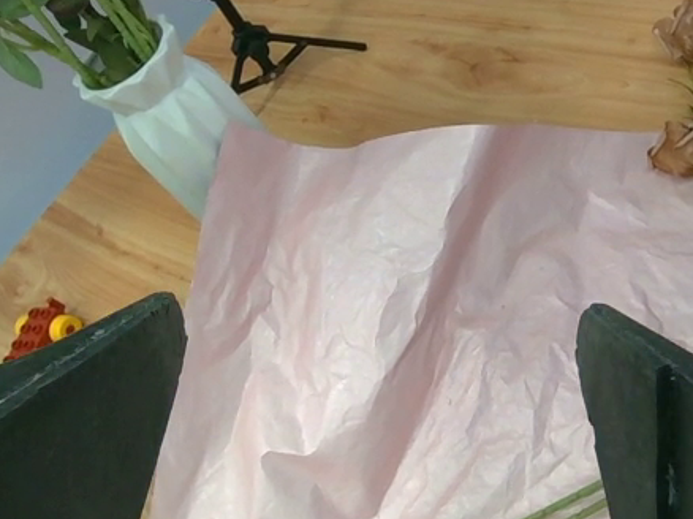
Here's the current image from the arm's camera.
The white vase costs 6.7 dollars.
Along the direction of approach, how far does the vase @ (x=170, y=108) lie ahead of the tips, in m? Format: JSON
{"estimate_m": 0.235}
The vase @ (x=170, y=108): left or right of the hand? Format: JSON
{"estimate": "left"}
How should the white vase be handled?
Grip the white vase gently around its body and keep it upright so the stems don't fall out.
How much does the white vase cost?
The white vase costs 6.7 dollars.
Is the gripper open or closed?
The gripper is open, with a wide gap between its two dark fingers.
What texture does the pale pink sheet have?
The pale pink sheet is covered in wrinkles and creases.
